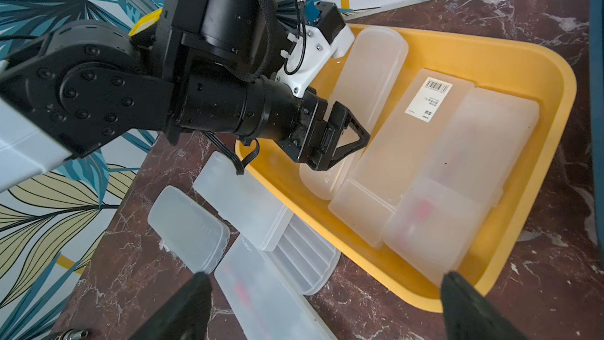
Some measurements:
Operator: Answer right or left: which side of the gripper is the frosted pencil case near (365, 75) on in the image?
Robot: right
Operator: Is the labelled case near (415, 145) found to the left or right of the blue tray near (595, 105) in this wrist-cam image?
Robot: left
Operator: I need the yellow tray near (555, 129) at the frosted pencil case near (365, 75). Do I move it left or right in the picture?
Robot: left
